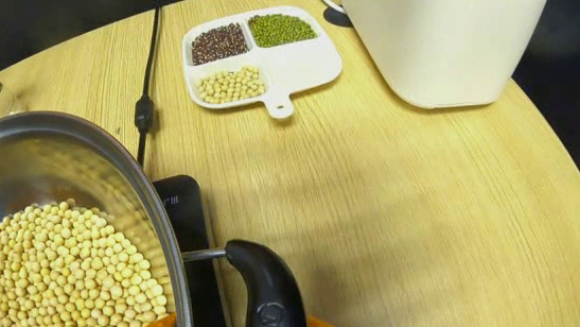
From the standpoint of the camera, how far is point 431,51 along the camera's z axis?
224 mm

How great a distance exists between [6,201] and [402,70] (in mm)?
333

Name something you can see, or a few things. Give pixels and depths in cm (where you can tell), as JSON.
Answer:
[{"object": "white toaster", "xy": [439, 17], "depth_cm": 19.6}, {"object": "pot", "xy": [24, 173], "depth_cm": 18.3}, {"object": "divided bean tray", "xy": [262, 56]}]

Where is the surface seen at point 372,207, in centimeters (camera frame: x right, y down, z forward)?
(6.1, 3.6, 24.3)

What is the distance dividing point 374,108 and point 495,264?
0.586 feet

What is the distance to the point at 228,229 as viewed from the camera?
23.6 cm

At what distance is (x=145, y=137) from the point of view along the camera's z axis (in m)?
0.288

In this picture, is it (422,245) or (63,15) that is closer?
(422,245)

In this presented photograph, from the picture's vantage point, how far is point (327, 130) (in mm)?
282

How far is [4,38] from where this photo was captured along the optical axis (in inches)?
14.71

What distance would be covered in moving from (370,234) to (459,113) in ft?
0.512

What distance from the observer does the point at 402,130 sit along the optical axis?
0.279 m

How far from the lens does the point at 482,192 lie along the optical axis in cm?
24.3

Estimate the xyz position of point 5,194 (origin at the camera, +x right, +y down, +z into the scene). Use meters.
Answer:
(-0.208, 0.026, 0.186)

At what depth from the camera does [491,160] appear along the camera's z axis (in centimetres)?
25.7

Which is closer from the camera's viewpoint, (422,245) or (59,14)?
(422,245)

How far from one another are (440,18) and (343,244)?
18.9cm
